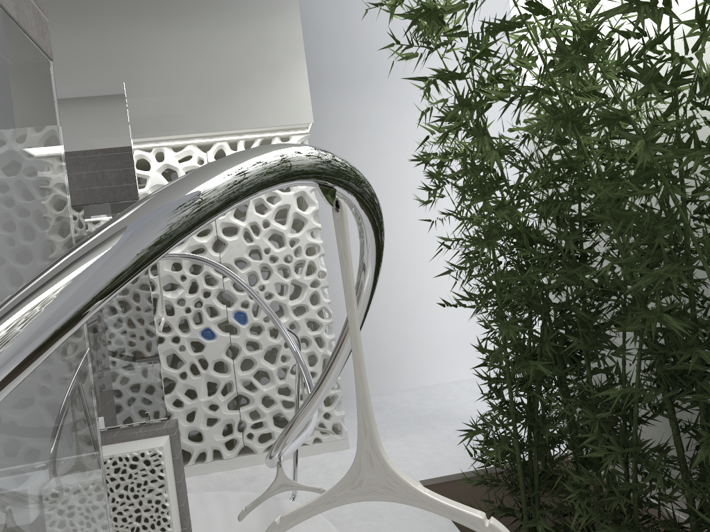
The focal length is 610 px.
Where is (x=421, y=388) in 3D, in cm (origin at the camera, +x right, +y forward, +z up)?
(91, 837, -166)

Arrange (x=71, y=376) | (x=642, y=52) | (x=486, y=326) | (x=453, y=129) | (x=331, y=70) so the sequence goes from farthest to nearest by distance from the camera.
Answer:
(x=331, y=70), (x=486, y=326), (x=453, y=129), (x=642, y=52), (x=71, y=376)

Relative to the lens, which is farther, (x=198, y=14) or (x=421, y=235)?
(x=421, y=235)

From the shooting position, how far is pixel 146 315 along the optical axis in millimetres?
3574

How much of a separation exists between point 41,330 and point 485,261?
472 cm

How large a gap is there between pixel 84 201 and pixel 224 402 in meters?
2.86

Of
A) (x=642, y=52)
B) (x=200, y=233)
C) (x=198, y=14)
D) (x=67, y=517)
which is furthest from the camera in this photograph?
(x=200, y=233)

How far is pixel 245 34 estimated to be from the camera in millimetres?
5531

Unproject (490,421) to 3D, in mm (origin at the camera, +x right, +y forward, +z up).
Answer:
(754, 3421, -866)

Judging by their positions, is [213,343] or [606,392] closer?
[606,392]

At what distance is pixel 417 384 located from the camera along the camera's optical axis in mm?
8465

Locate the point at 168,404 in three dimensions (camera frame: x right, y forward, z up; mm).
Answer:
(-1746, 5767, -1297)

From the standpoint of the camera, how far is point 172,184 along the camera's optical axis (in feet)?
2.12

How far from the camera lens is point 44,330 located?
1.69ft

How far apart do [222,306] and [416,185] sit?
3.71 metres

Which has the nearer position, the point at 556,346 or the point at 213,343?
the point at 556,346

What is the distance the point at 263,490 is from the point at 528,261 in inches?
119

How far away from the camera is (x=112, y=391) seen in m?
3.53

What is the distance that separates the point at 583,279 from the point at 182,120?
12.6 feet

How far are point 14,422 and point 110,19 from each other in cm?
491

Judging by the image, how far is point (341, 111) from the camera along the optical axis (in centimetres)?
837

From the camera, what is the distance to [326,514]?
4.48m

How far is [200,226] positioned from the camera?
0.66 m
